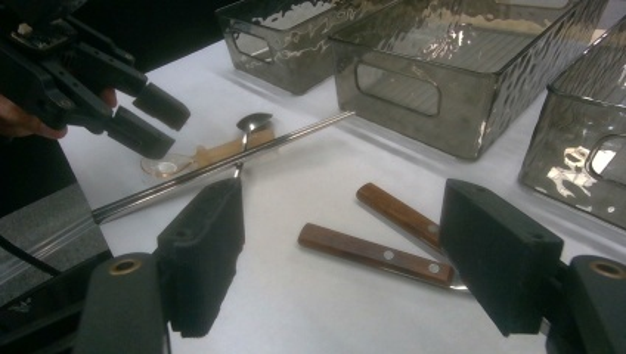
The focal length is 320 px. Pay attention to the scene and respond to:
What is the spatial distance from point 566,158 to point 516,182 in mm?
43

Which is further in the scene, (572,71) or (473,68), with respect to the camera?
(473,68)

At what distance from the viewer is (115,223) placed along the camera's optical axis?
0.269 m

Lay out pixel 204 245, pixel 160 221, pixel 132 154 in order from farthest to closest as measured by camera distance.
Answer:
pixel 132 154
pixel 160 221
pixel 204 245

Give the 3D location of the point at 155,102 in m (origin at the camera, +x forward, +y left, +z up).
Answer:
(0.267, 0.131, 0.062)

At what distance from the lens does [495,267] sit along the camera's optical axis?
77mm

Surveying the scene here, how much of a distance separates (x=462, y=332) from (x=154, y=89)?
0.276m

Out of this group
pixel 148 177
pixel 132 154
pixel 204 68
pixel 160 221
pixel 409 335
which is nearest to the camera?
pixel 409 335

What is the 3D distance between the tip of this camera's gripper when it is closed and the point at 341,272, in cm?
10.7

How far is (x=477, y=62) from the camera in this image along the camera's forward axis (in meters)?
0.363

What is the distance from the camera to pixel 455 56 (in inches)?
14.97

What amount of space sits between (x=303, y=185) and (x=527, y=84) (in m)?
0.200

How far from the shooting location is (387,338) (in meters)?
0.172

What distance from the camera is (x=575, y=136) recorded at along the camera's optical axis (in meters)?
0.184

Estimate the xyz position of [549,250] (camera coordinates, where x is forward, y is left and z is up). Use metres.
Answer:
(0.067, -0.050, -0.015)

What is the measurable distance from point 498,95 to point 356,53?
0.381ft

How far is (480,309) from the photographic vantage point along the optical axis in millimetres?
175

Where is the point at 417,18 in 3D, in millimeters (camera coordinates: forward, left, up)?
(372, -122, 185)

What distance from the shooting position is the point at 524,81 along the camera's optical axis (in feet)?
0.817

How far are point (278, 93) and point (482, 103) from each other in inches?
9.32

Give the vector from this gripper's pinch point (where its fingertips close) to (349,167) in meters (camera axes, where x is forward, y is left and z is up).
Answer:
(0.162, -0.022, 0.015)

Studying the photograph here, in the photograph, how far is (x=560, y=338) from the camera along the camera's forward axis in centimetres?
6.4

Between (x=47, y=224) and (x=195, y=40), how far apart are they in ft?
2.976

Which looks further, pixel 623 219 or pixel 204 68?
pixel 204 68

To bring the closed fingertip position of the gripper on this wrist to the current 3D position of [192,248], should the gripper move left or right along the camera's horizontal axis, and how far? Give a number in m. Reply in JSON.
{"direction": "left", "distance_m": 0.033}

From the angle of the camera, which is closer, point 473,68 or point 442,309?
point 442,309

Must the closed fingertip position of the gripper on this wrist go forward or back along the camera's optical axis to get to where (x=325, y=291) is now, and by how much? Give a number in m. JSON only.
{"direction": "forward", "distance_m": 0.084}
